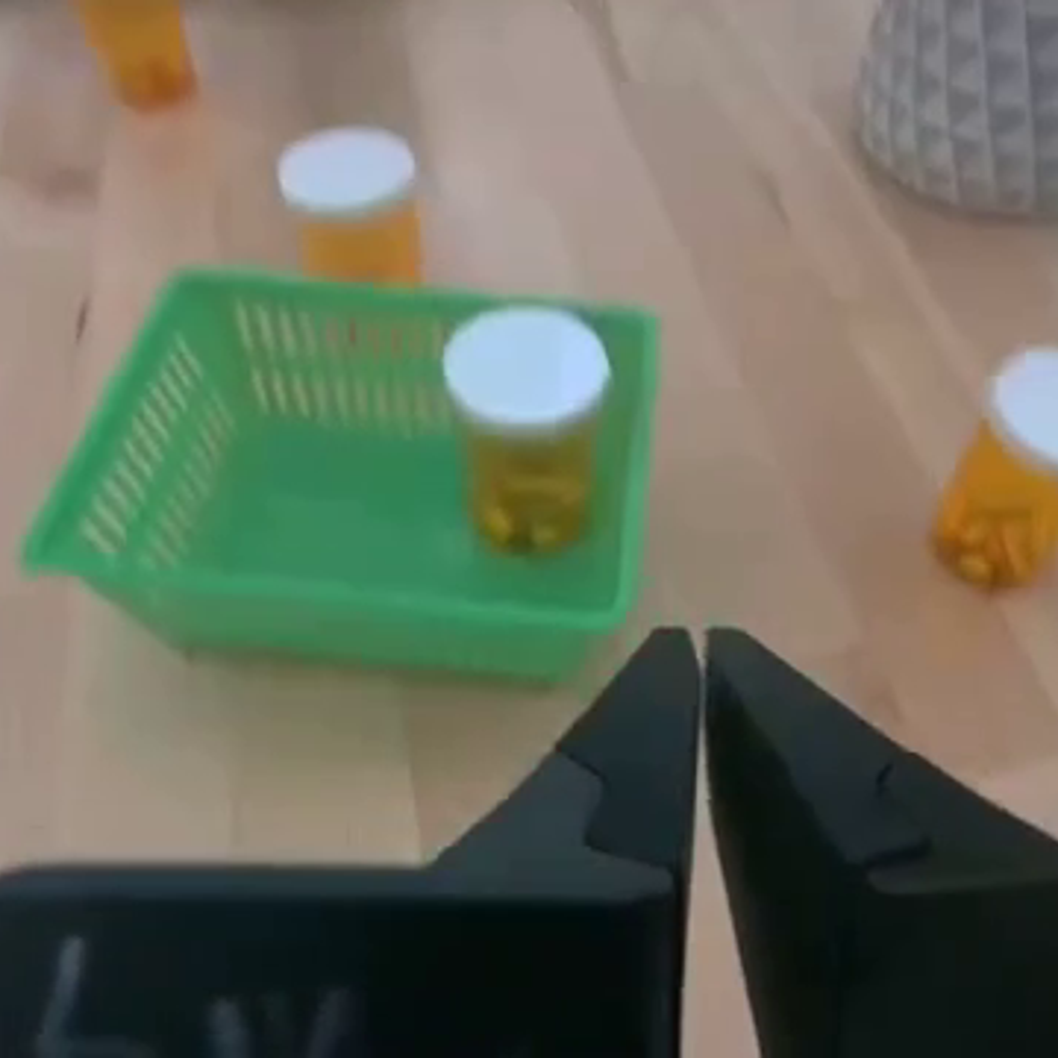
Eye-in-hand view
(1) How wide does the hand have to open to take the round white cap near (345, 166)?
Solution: The round white cap near (345, 166): about 4.5 cm.
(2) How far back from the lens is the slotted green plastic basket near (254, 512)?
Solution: It's about 30.8 cm away.
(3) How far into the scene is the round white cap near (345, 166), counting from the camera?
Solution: About 31.0 cm.
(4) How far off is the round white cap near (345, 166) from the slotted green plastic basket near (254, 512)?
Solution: They're about 11.7 cm apart.
